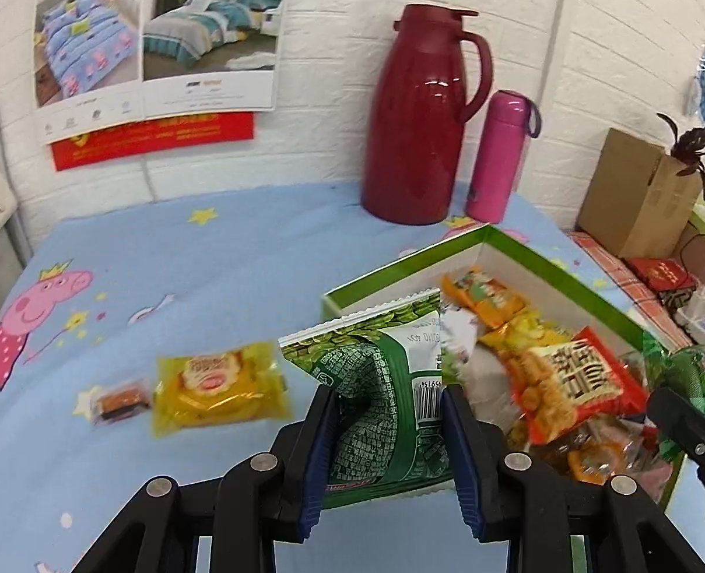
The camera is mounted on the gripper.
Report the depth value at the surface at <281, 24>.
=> Around 378 mm.
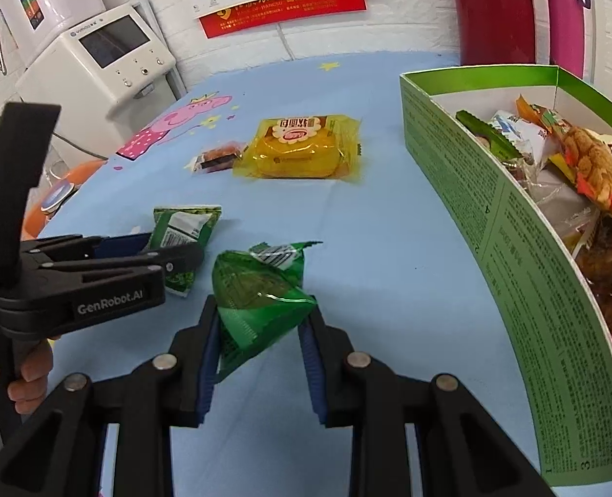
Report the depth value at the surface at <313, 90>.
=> Around 393 mm.
